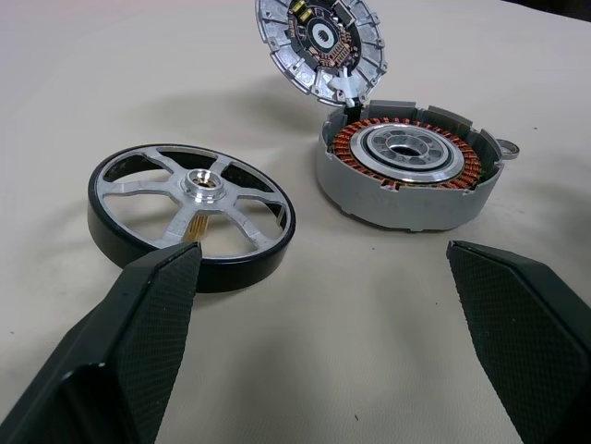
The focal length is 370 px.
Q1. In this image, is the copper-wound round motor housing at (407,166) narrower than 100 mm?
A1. yes

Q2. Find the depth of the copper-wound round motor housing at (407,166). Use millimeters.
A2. 179 mm

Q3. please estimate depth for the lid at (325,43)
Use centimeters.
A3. 22.0 cm

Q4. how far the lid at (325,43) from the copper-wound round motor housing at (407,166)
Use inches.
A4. 3.9 in

